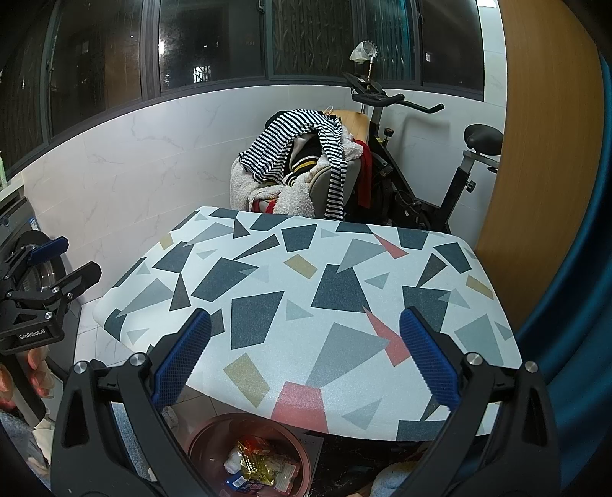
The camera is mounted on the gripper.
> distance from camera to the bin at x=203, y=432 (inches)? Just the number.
14
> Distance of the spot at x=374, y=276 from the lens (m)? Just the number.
0.51
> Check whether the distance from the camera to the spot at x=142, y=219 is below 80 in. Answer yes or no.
yes
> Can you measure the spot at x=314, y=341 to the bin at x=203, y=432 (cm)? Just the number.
33
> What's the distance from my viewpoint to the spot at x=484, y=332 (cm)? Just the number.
34
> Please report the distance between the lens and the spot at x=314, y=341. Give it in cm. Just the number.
38
